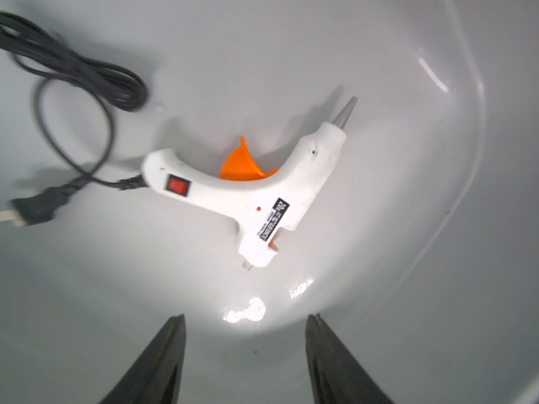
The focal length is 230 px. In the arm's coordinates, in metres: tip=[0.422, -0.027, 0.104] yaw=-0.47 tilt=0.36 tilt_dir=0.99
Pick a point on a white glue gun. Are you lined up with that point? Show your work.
White glue gun: pixel (266, 201)
Spot straight below the gripper: (240, 255)
Error right in the image ≈ 0.016 m
Error up in the image ≈ 0.043 m
Image right, in the arm's axes = (cos(yaw), sin(yaw)) = (cos(-0.47), sin(-0.47)) = (0.892, -0.453)
Image up, in the arm's axes = (-sin(yaw), cos(yaw)) = (0.453, 0.892)
Move = error right × image right + error up × image up = 0.016 × (0.892, -0.453) + 0.043 × (0.453, 0.892) = (0.034, 0.031) m
Goal = tip + move = (0.422, -0.027) + (0.034, 0.031) = (0.456, 0.004) m
Length of the move = √(0.034² + 0.031²) = 0.046 m
Lined up (within 0.02 m)? 0.046 ≥ 0.02, so no
